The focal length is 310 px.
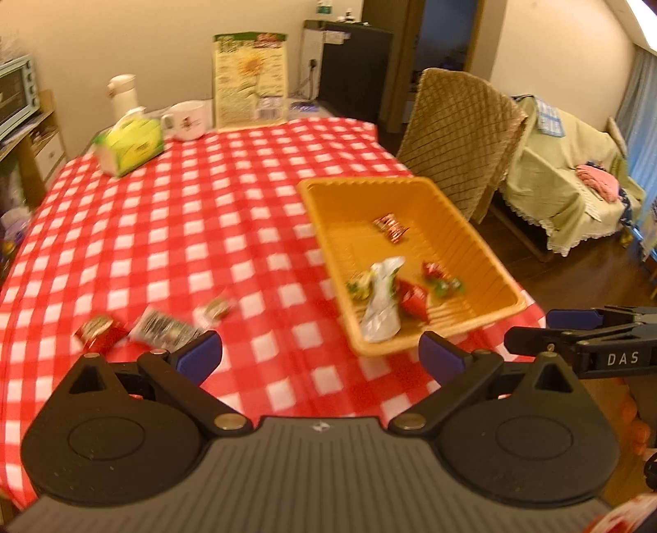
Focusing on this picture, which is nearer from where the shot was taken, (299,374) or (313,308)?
(299,374)

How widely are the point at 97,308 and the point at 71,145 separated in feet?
4.523

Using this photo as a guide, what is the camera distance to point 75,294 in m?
0.313

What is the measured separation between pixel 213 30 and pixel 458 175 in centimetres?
116.7

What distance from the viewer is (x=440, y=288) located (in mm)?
369

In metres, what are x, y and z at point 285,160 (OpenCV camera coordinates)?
(-0.072, -0.201, 0.601)

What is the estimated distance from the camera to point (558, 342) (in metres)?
0.144

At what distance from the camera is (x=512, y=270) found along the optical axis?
1.600 m

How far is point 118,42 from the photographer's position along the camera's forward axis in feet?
2.768

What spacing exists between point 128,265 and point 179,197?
0.541ft

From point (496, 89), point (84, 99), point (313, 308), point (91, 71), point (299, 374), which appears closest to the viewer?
point (299, 374)

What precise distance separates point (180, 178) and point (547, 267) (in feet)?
7.008

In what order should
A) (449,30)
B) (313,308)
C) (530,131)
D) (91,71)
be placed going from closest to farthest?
1. (313,308)
2. (91,71)
3. (530,131)
4. (449,30)

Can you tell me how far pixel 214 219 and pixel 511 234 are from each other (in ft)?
6.831

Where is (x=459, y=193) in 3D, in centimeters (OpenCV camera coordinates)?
(47.1, -22.3, 94.7)

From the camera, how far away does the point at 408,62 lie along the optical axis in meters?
2.411

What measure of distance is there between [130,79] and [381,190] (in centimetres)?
63.7

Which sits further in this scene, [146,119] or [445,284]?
[146,119]

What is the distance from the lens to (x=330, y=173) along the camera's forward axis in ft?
1.908

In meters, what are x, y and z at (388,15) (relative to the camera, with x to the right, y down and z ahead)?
(0.651, -2.338, 2.187)

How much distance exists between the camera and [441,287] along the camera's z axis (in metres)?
0.368

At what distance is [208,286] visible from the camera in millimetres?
355

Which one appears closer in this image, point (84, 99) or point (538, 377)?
point (538, 377)
